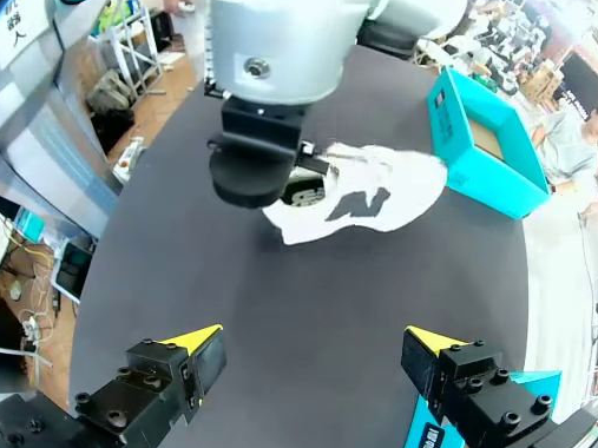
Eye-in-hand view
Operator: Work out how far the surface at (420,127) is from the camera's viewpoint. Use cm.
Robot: 57.2 centimeters
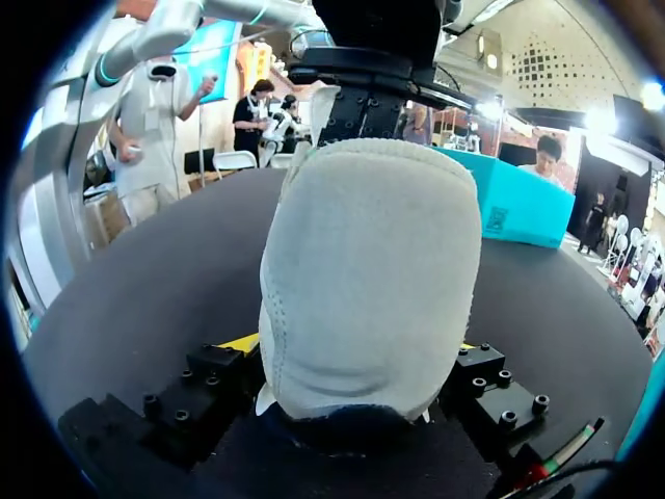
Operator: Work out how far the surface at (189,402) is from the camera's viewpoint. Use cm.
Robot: 4.1 centimeters
